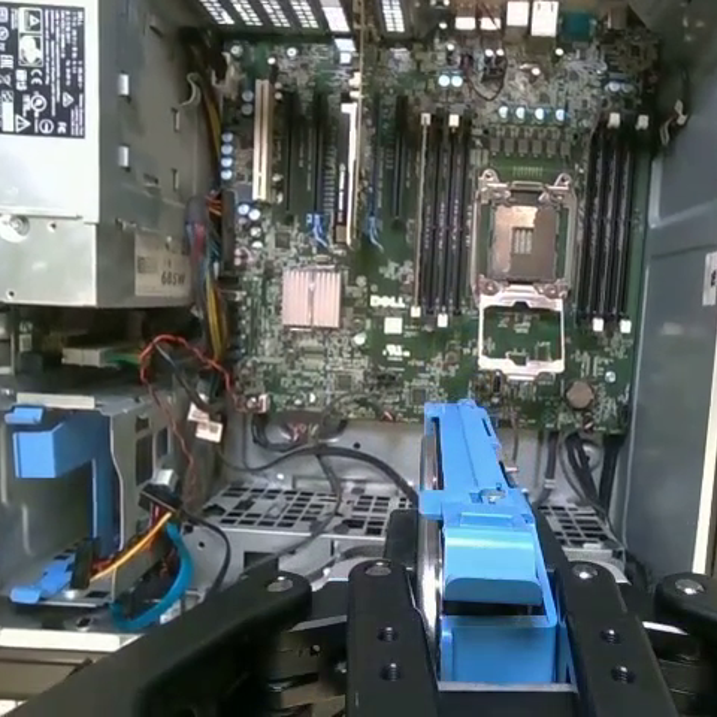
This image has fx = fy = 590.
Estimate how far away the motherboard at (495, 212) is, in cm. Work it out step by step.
Actual span ~ 31.2 cm
Edges: (223, 197), (644, 221)
Apparent span = sqrt((644 - 223)**2 + (221 - 197)**2) = 422 px
Depth = focal length * actual span / apparent span = 590 * 31.2 / 422 = 43.6 cm
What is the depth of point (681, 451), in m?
0.347
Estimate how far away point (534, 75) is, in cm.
41.9
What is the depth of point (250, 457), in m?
0.476
